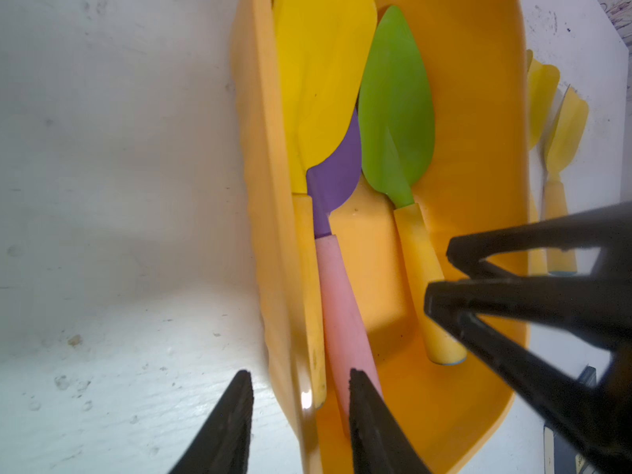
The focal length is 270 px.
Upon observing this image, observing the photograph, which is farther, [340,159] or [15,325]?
[340,159]

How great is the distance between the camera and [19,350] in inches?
3.76

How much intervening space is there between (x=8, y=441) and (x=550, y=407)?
0.19 m

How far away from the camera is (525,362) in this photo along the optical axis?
0.327 feet

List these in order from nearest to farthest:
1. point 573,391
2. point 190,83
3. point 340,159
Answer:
point 573,391 < point 190,83 < point 340,159

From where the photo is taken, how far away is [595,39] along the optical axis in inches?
16.67

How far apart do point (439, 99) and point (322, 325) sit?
0.16 metres

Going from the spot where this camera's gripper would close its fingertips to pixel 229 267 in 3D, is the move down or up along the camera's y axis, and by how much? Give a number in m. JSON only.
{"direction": "up", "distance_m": 0.035}

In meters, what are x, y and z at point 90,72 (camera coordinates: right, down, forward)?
(-0.090, -0.062, 0.102)

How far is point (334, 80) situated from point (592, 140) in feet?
1.70

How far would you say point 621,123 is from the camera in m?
0.52

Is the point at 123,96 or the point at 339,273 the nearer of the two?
the point at 123,96

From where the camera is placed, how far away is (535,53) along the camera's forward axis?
0.31 metres

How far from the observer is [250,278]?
14.2cm

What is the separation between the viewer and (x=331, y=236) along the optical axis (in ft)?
0.48

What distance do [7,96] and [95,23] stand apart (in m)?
0.04

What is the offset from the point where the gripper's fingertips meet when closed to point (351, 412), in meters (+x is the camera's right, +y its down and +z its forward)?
(0.015, 0.007, -0.003)

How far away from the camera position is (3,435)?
0.310 feet

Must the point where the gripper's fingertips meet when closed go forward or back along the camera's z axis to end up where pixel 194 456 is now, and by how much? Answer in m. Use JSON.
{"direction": "back", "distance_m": 0.036}

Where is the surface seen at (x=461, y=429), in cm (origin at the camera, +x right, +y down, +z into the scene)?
(8.2, 10.1, 15.3)

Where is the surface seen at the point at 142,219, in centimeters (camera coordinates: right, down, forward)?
(-7.6, -0.7, 11.4)

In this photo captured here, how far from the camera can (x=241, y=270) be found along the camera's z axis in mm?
139

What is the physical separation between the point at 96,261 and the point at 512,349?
0.17 meters

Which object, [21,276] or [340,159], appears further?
[340,159]

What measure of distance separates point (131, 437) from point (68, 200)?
100 millimetres

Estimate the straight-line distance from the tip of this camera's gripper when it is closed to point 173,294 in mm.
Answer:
73

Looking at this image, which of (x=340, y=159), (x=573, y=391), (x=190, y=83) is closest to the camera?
(x=573, y=391)
